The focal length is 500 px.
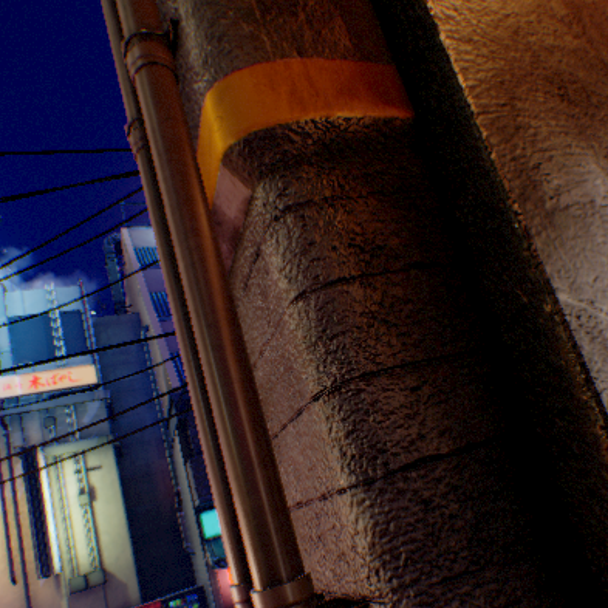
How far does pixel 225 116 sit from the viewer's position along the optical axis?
2.39 metres

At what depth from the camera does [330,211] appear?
2.21 metres

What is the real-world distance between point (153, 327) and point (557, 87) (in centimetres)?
1526

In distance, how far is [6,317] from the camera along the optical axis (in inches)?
636

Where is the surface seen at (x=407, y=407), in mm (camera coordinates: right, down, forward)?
(405, 407, 1856)

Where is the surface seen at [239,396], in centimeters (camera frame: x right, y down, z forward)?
(-26, 39, 202)

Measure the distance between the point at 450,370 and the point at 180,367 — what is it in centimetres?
1358

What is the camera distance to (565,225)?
198 centimetres

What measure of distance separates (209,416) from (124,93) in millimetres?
2118

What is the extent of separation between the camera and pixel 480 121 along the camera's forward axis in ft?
6.90

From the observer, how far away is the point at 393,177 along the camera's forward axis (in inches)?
93.2

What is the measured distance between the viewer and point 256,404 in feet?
6.69

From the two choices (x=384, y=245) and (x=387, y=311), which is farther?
(x=384, y=245)

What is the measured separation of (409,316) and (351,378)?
1.20 feet

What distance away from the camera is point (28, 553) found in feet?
44.1

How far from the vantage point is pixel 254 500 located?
6.06 feet

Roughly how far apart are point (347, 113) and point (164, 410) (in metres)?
16.3

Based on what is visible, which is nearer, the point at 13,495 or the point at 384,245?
the point at 384,245

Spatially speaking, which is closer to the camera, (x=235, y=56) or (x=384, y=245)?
(x=384, y=245)

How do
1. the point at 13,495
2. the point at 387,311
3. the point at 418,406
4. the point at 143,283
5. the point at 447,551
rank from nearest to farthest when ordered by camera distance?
the point at 447,551
the point at 418,406
the point at 387,311
the point at 13,495
the point at 143,283

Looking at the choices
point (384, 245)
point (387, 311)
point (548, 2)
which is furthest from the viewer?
point (548, 2)

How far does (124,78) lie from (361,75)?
1.64m

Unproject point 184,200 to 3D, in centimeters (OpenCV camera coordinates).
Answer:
(-53, -45, 239)
